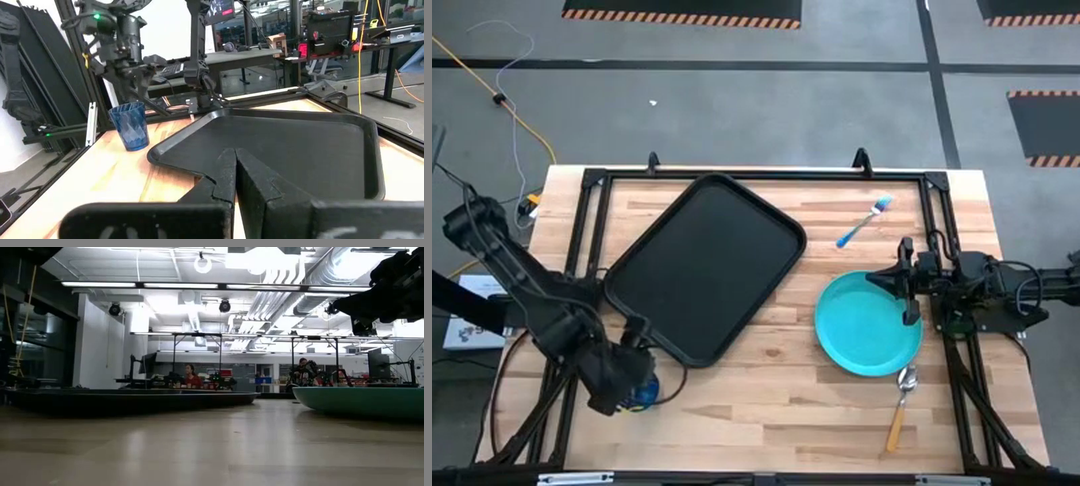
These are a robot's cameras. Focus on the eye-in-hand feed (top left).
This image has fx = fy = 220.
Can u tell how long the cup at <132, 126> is About 0.131 m
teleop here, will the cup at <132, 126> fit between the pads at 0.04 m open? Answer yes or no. No
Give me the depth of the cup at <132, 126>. About 0.546 m
